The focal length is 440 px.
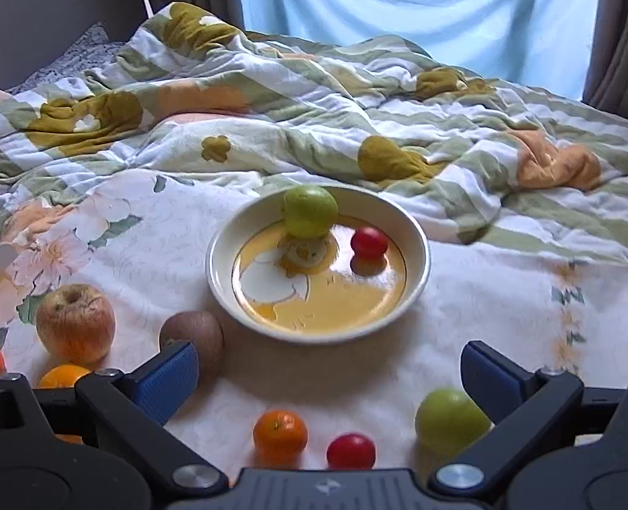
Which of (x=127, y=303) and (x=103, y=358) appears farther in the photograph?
(x=127, y=303)

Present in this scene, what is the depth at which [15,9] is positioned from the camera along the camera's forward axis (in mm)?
1048

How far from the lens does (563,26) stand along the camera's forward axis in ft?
3.842

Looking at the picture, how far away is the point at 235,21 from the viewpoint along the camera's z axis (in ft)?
4.914

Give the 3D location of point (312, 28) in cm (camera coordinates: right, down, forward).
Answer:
(-1.1, -86.3, 156.3)

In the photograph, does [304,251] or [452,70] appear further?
[452,70]

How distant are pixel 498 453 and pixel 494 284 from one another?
365 millimetres

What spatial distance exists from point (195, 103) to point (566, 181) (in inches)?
33.67

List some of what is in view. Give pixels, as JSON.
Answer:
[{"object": "orange", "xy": [62, 377]}]

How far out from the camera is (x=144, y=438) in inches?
2.66

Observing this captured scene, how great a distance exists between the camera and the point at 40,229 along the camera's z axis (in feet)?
2.590

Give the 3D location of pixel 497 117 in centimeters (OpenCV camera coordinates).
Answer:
(43.2, -32.3, 96.4)

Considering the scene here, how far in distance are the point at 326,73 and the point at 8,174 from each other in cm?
82.4

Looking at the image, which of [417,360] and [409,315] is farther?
[409,315]

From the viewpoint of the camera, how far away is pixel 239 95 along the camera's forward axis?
39.58 inches

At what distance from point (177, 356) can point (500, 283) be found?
1.164ft

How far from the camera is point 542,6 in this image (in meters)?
1.163

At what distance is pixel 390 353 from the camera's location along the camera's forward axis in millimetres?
354
